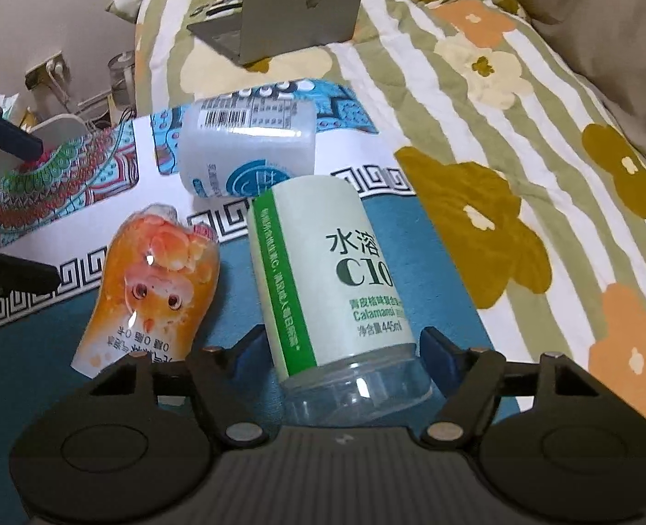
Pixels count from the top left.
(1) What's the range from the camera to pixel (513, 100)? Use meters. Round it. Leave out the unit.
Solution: 0.60
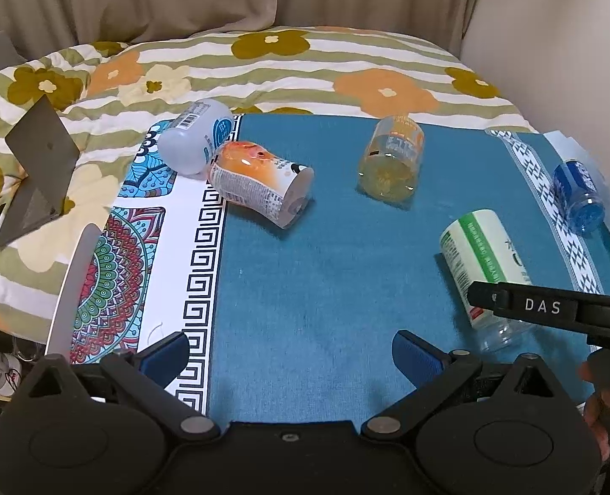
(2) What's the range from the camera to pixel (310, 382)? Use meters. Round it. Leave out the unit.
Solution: 0.22
